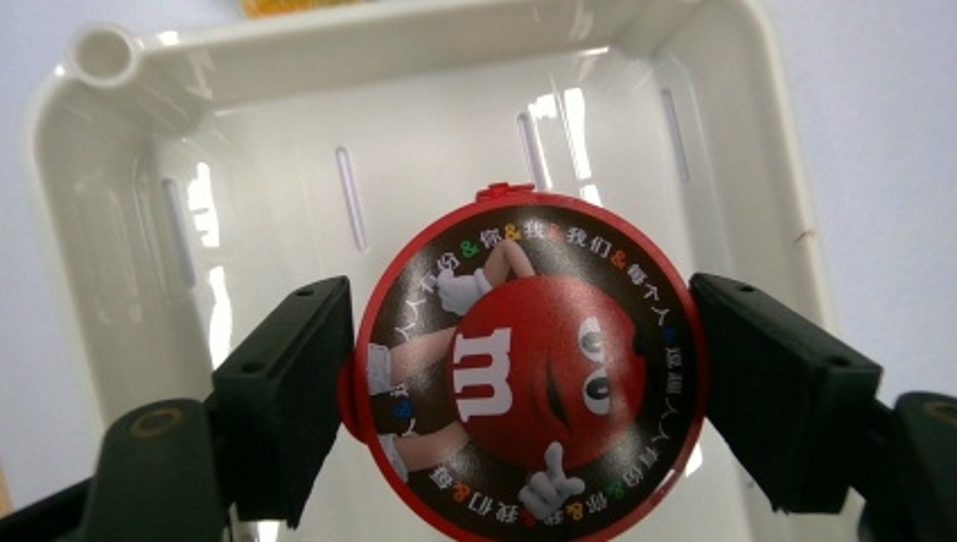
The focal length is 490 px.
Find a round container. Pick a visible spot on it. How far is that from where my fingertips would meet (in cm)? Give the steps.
Where the fingertips would meet: pixel (516, 299), depth ~ 11.2 cm
Round container: pixel (527, 366), depth ~ 8.2 cm
Forward = object depth - fingertip depth = 8.2 - 11.2 = -3.0 cm
Right of the fingertips ~ -0.1 cm
Down from the fingertips ~ 1.0 cm
Straight-line distance = sqrt(forward**2 + right**2 + down**2) = sqrt((-3.0)**2 + (-0.1)**2 + 1.0**2) = 3.2 cm
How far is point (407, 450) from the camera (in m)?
0.08
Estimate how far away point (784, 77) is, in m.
0.15
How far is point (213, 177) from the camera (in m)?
0.16
